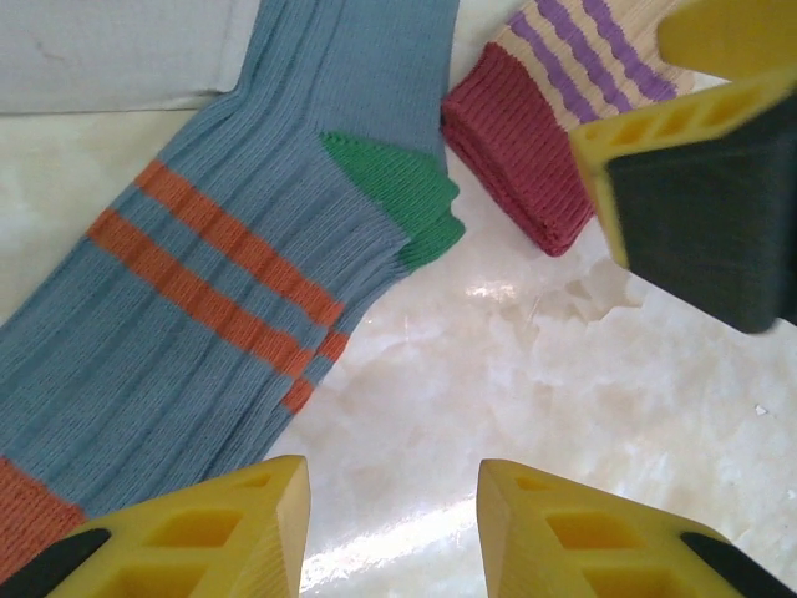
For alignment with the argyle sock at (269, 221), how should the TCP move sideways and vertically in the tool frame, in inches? left: 1.5; up: 1.1
